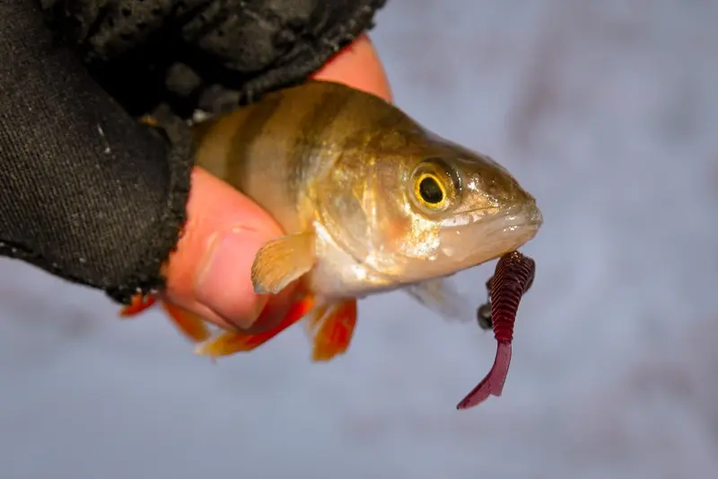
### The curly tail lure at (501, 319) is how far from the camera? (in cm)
About 23.9 cm

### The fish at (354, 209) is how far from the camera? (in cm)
About 27.1 cm

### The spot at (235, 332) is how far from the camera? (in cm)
About 28.1 cm

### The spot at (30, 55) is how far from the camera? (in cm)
About 24.8 cm

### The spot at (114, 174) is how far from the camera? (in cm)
About 25.5 cm

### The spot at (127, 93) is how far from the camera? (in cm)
About 33.4 cm

